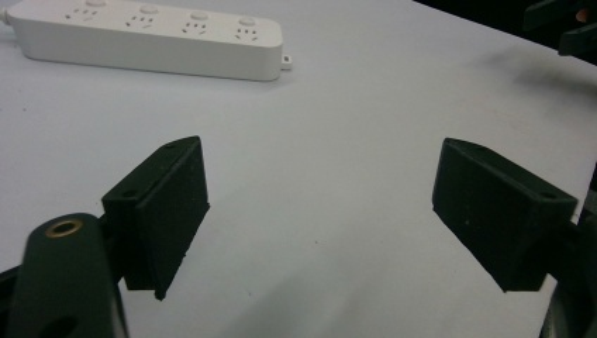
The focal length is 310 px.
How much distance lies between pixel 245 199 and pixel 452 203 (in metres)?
0.108

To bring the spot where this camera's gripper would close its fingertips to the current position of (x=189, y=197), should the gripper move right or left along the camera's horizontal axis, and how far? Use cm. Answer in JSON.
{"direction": "left", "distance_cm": 4.3}

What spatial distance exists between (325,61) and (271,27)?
0.071m

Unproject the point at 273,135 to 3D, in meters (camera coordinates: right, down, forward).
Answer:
(-0.018, -0.024, 0.216)

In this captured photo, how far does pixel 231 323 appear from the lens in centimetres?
12.2

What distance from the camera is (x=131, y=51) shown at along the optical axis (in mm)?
237

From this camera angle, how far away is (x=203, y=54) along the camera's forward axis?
24.4 cm

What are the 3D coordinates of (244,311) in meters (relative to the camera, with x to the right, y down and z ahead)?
(-0.022, 0.059, 0.126)

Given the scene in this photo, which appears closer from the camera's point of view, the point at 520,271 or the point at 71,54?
the point at 520,271

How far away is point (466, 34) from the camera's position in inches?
18.86

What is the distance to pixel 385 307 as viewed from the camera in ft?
0.446

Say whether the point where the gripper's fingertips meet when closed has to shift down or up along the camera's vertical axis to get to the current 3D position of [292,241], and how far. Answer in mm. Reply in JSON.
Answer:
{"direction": "down", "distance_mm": 34}

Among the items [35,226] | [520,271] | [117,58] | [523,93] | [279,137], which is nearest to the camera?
[520,271]

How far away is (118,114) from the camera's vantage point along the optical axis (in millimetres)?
207

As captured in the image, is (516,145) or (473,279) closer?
(473,279)

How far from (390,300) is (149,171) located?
4.56 inches

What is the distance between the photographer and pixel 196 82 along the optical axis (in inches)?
9.90

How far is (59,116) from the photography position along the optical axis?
0.197 metres

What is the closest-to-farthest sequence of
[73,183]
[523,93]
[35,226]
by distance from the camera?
1. [35,226]
2. [73,183]
3. [523,93]

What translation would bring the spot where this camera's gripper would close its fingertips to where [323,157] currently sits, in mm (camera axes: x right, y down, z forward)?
(7, -10, 95)

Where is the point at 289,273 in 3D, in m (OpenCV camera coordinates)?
(-0.004, 0.048, 0.141)

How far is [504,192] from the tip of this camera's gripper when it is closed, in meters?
0.055

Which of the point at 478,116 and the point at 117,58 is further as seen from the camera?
the point at 478,116

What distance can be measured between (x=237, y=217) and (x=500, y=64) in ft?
1.377

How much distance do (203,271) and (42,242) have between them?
3.17 inches

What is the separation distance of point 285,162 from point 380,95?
139 mm

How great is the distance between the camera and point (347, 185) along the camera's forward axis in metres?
0.190
